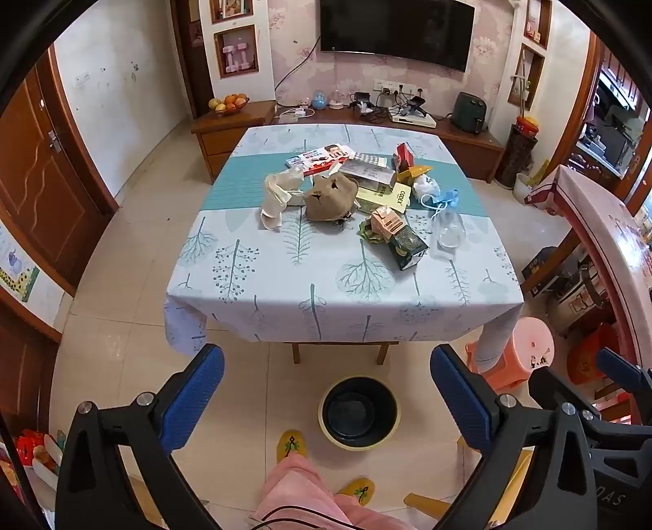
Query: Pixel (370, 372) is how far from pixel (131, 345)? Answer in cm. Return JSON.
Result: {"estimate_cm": 116.8}
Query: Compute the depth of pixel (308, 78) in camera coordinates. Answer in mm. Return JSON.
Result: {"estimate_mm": 1405}
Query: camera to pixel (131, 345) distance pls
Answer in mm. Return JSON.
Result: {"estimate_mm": 961}
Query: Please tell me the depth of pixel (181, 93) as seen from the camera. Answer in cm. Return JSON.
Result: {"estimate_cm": 218.5}
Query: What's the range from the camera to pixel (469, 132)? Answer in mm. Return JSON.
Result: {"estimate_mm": 1481}
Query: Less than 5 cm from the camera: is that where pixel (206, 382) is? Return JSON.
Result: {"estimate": false}
